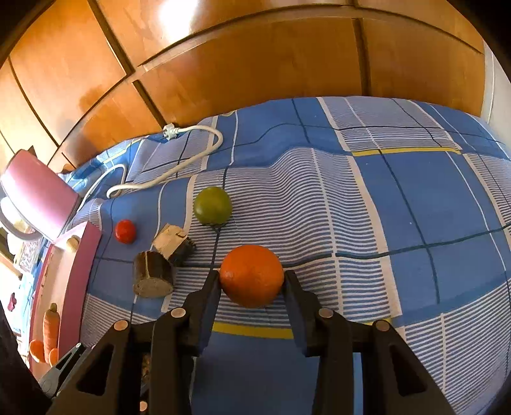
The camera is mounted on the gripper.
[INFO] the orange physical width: 1.5 inches
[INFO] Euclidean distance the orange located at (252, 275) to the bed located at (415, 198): 5.8 inches
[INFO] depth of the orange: 4.1 inches
